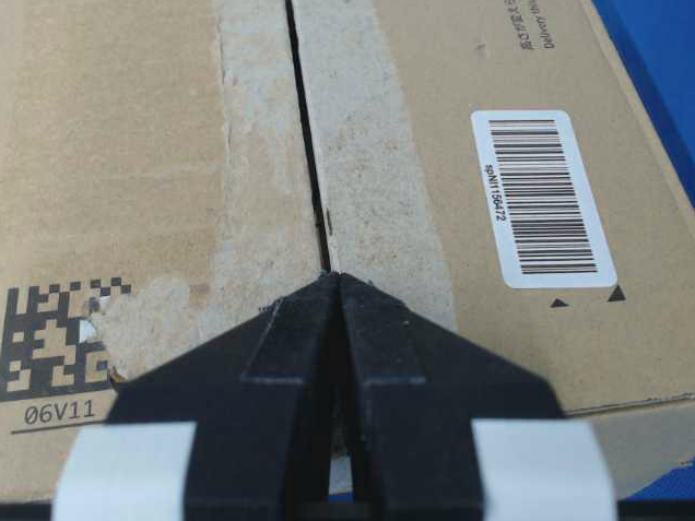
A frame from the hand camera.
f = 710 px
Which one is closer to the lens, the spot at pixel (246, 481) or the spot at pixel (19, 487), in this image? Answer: The spot at pixel (246, 481).
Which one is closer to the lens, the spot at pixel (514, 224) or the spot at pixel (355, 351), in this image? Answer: The spot at pixel (355, 351).
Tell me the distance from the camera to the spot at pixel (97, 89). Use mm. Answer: 193 mm.
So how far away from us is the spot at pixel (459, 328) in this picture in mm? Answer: 160 mm.
